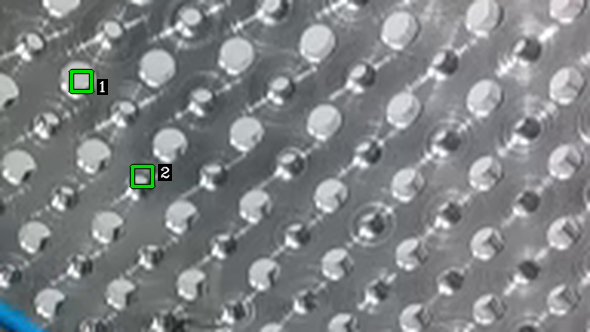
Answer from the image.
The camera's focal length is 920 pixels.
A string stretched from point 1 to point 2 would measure 30 mm.
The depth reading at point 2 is 240 mm.
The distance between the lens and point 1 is 228 mm.
